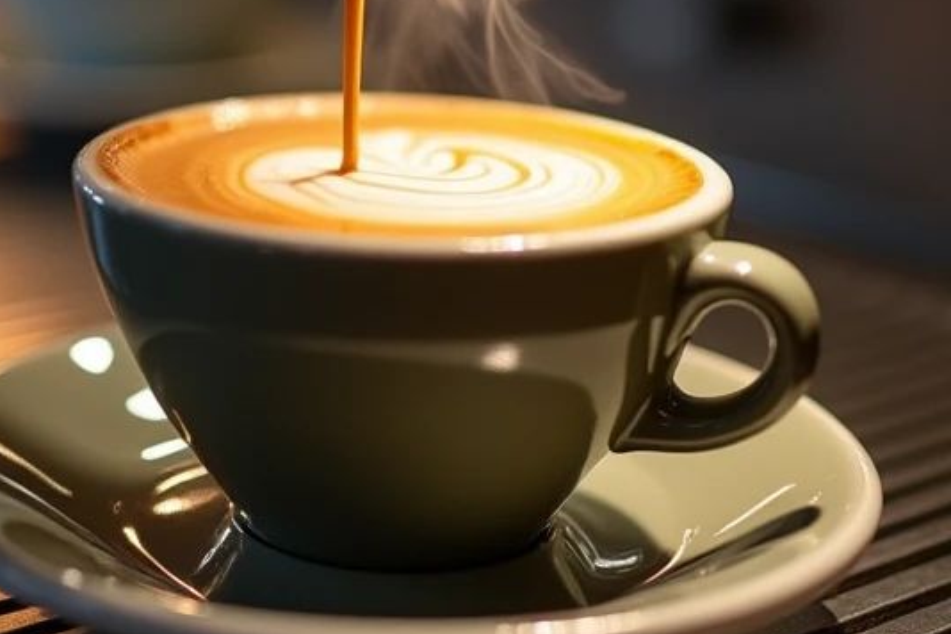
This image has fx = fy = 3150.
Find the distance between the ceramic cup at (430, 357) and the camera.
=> 0.450 meters.
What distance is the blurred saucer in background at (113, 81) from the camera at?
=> 0.841 meters.
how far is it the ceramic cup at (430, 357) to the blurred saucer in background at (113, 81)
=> 0.398 meters.
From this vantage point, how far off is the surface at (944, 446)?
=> 0.544 meters.
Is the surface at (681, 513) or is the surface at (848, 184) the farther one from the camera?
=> The surface at (848, 184).
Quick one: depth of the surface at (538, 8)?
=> 0.752 meters.
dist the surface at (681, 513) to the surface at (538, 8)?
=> 0.272 meters.
